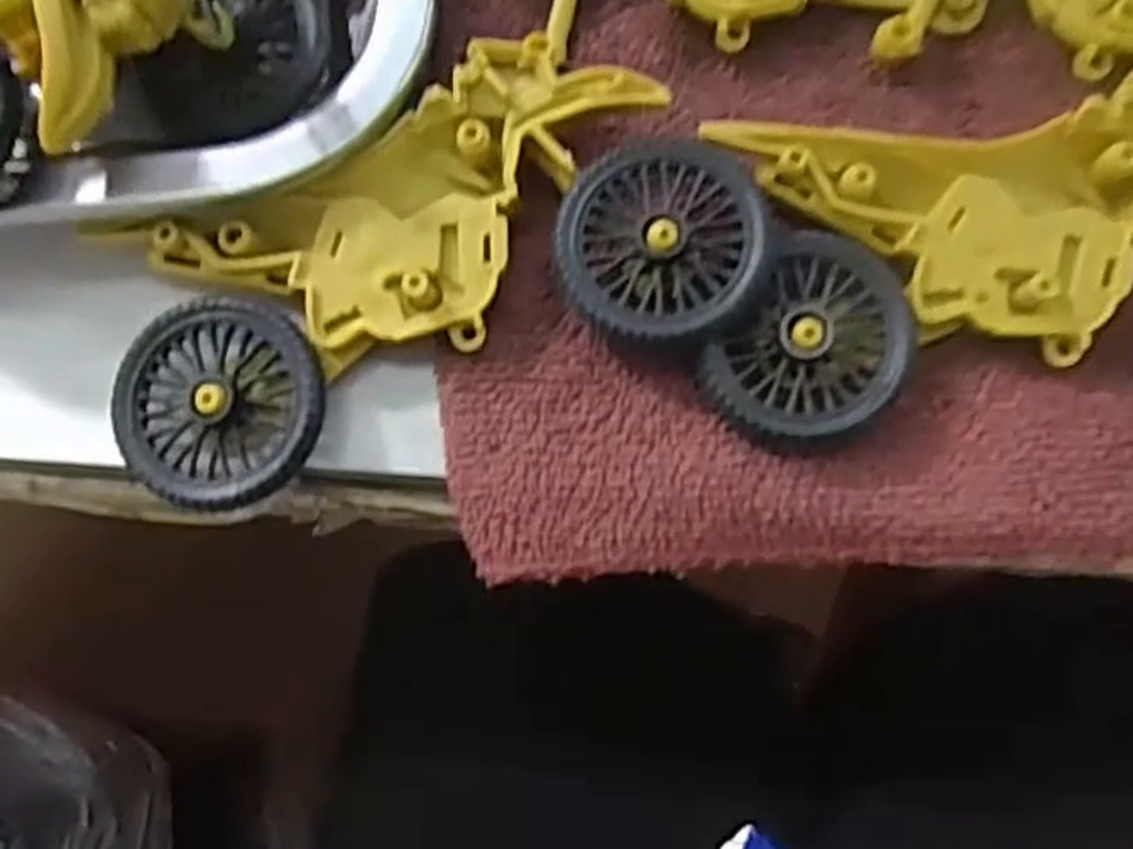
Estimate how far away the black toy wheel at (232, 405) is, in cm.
17.8
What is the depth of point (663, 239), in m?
0.172
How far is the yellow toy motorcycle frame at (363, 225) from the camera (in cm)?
18.2
